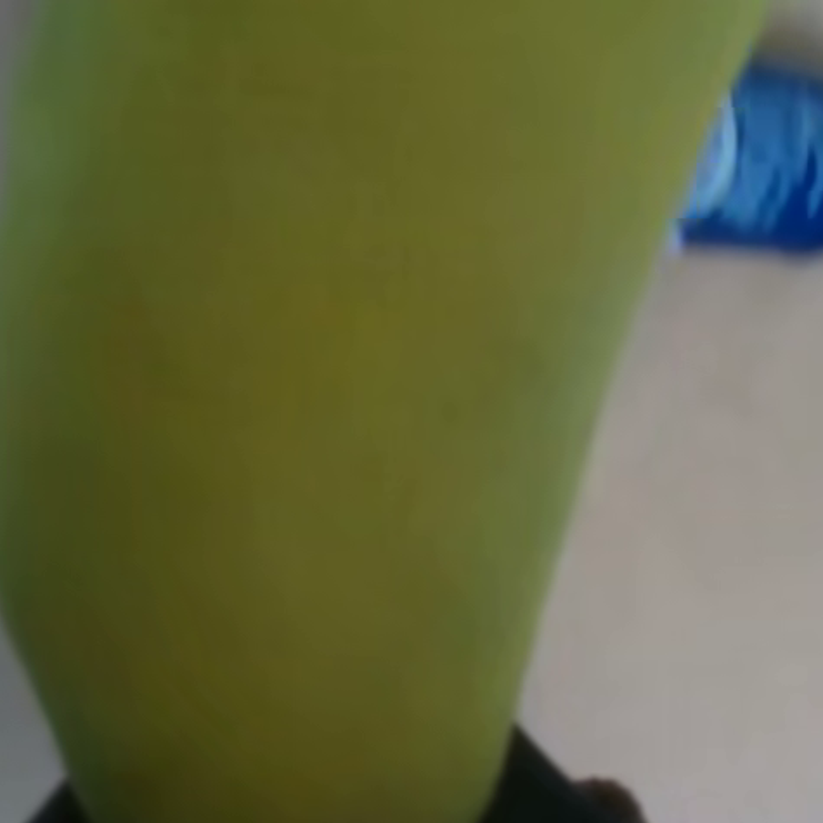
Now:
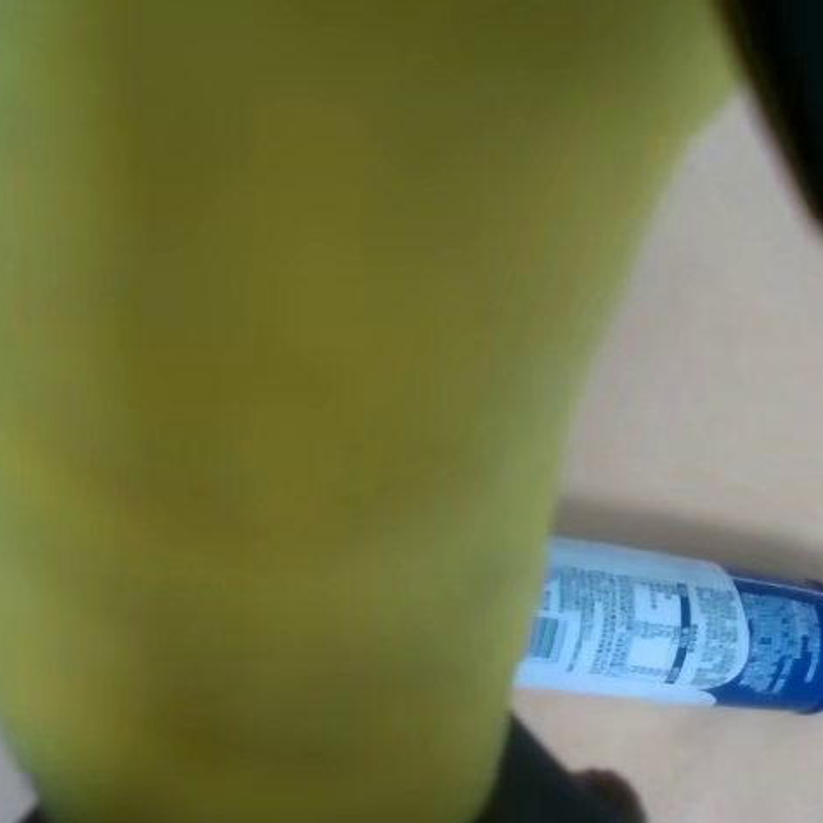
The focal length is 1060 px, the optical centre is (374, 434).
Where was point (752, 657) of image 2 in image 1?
[740, 177]
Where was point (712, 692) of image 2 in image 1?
[685, 228]
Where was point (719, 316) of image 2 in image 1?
out of view
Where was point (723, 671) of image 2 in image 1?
[698, 197]
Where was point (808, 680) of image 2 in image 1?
[810, 207]
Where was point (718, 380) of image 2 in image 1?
out of view
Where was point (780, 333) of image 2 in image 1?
out of view
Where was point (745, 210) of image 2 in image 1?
out of view
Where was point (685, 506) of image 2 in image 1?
out of view
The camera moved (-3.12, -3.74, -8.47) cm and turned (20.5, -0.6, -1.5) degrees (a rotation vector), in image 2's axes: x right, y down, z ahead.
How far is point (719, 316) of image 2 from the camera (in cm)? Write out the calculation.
Same point in image 1: out of view, so can't triangulate
Depth by eye ~ 41.4 cm
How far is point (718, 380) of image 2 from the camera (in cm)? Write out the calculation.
Same point in image 1: out of view, so can't triangulate
Depth by eye ~ 40.8 cm
